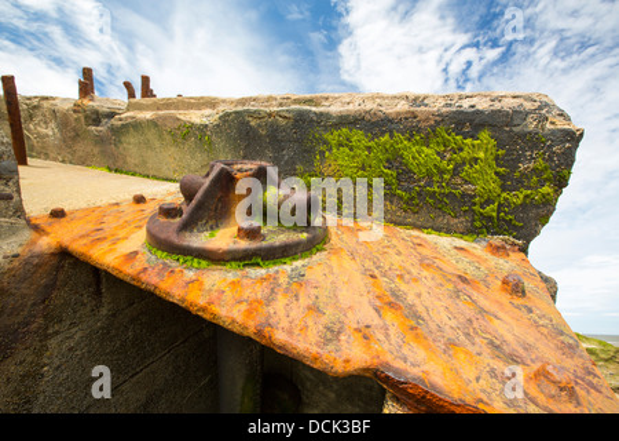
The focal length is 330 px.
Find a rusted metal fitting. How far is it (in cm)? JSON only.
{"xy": [222, 221], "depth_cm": 77.7}
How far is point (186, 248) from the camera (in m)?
0.683
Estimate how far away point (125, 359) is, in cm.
99.6
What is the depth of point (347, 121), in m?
1.067
